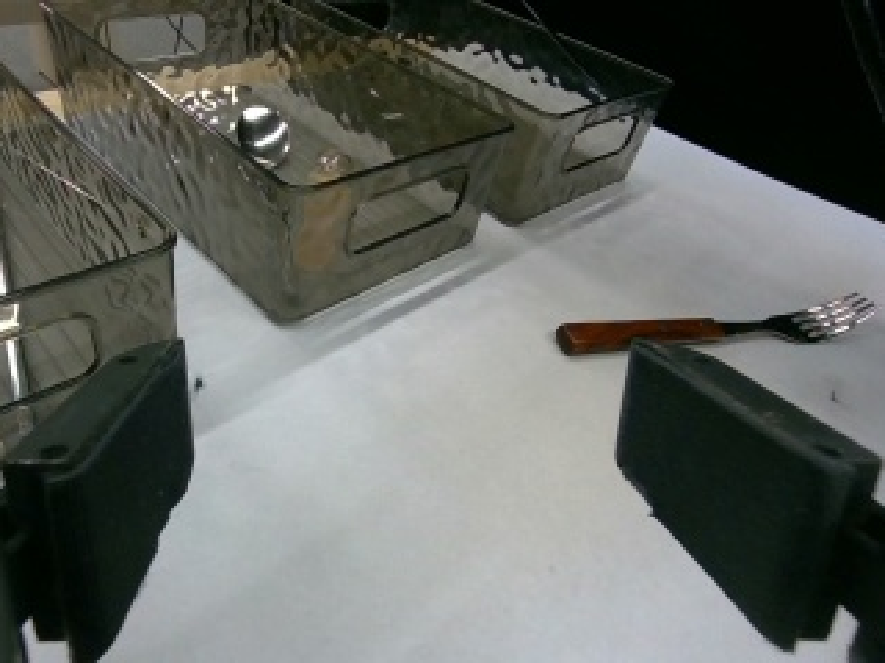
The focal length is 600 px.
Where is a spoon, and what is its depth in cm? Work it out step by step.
Position in the image: (264, 131)
Endpoints: (243, 113), (286, 156)
Apparent size = √((286 - 243)² + (156 - 113)²) = 61 px
True size ≈ 3.9 cm
Depth = focal length · true size / apparent size = 600 · 3.9 / 61 = 38.4 cm
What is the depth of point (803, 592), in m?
0.07
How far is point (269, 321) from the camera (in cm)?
29.4
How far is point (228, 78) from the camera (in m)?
0.48
